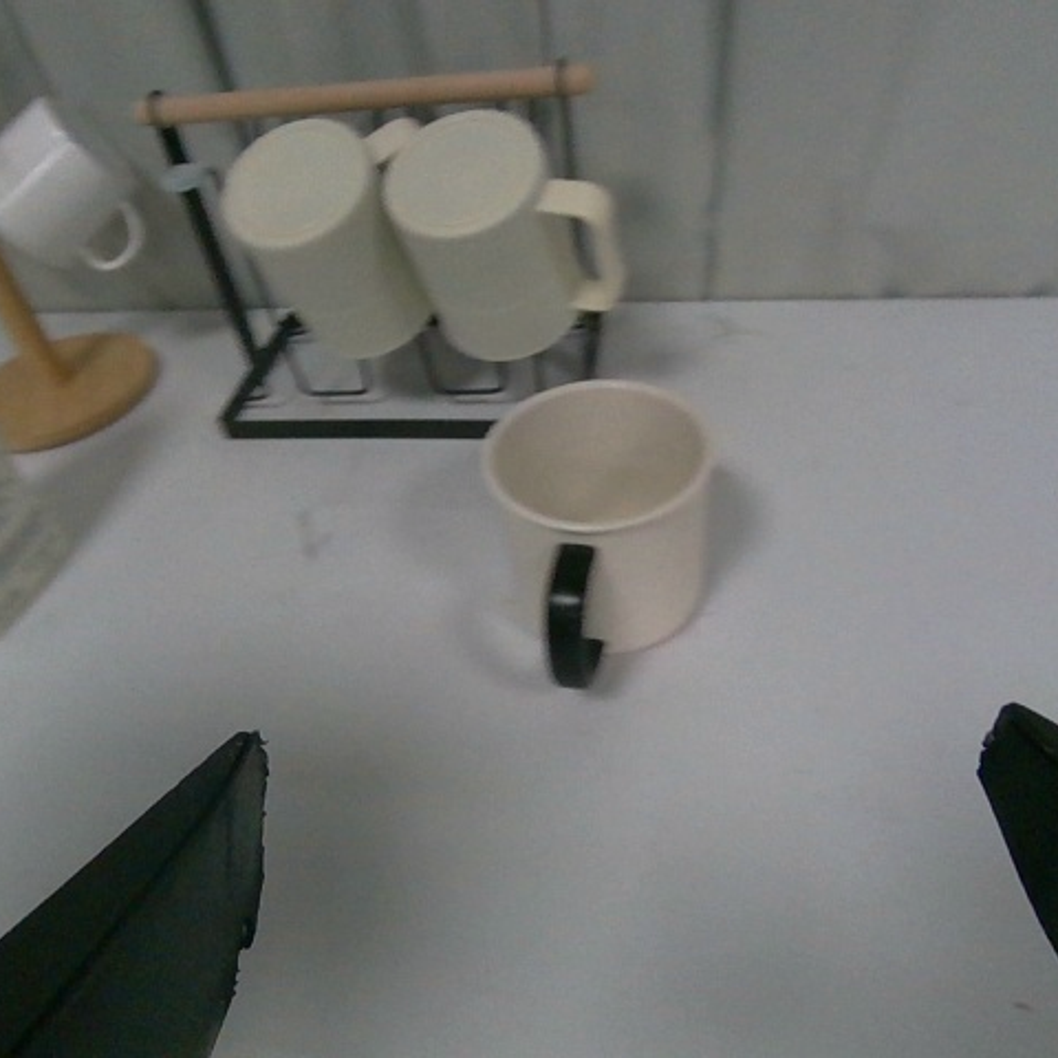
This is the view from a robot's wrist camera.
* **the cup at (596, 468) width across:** 80 mm
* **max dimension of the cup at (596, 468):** 119 mm
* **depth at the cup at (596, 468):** 419 mm
